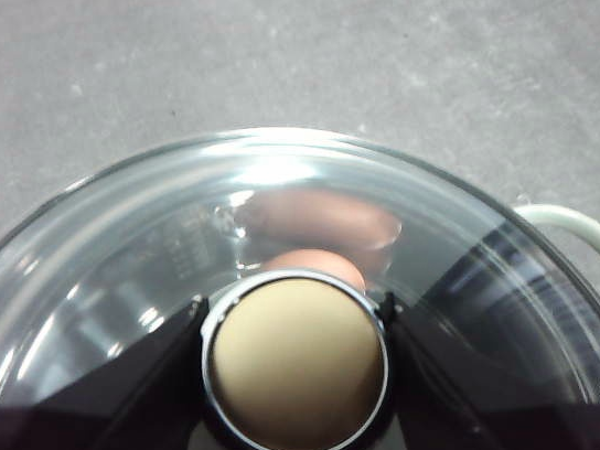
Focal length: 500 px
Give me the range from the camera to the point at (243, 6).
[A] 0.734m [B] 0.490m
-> B
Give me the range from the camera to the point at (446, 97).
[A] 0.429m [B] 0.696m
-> A
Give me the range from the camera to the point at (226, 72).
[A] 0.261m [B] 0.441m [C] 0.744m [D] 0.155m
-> B
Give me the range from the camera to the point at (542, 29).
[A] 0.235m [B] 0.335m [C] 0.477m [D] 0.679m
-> C
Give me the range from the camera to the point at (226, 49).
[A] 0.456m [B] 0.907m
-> A
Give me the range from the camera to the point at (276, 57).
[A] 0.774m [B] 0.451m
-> B
